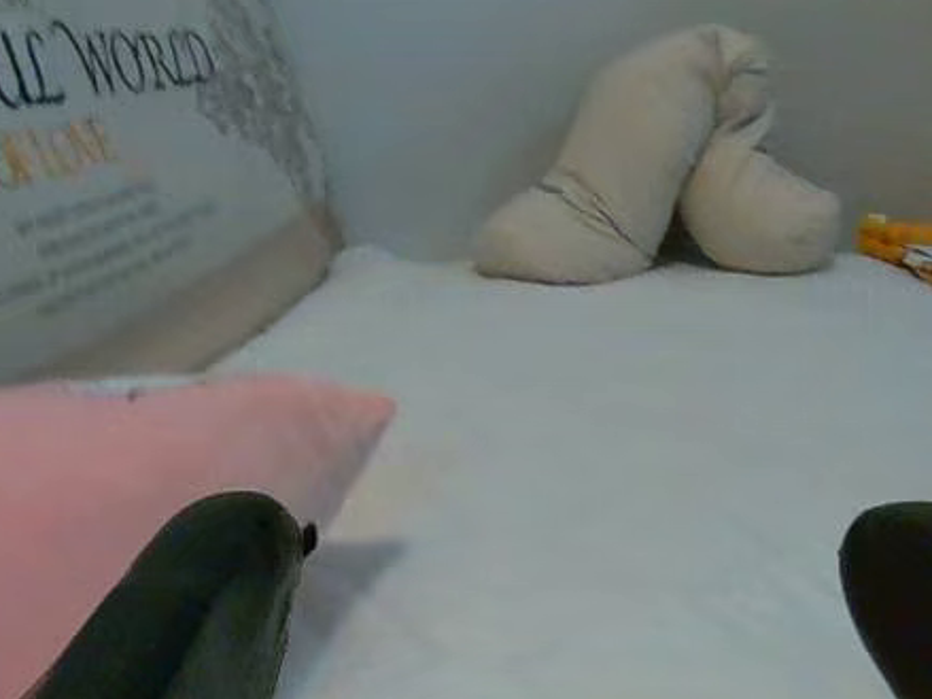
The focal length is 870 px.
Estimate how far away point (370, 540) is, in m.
0.515
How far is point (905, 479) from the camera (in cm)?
57.5
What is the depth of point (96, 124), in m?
0.741
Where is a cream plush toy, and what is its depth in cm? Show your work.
Position in the image: (674, 120)
Endpoints: (648, 46), (658, 251)
Size in pixels = √((658 − 648)² + (251 − 46)²) = 205 px
Physical size ≈ 24.8 cm
Distance = focal length × physical size / size in pixels = 870 × 24.8 / 205 = 105.2 cm
